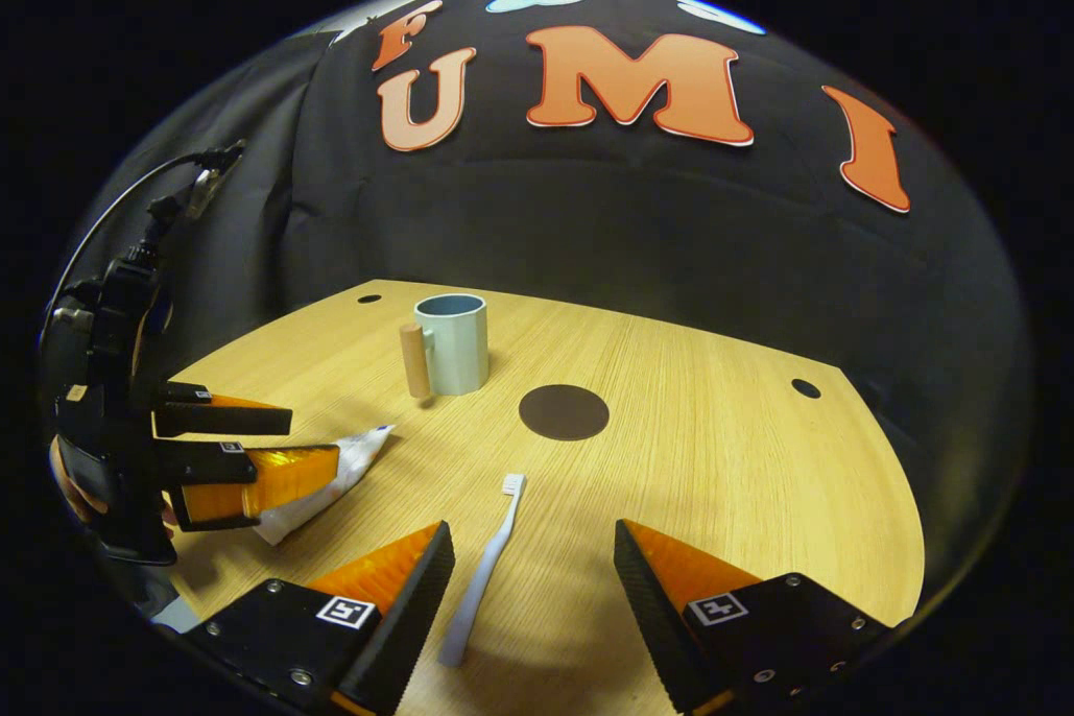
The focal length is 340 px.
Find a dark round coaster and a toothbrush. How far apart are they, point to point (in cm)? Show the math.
Dark round coaster: pixel (565, 413), depth ~ 32.3 cm
Toothbrush: pixel (458, 633), depth ~ 13.5 cm
Offset across the image ~ 14.5 cm
Depth offset = 32.3 - 13.5 = 18.8 cm
Distance = sqrt(offset across the image**2 + depth offset**2) = sqrt(14.5**2 + 18.8**2) = 23.7 cm
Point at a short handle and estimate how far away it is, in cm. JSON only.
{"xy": [412, 332], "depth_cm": 27.6}
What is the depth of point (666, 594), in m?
0.079
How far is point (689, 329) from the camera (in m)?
0.530
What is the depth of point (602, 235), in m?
0.508
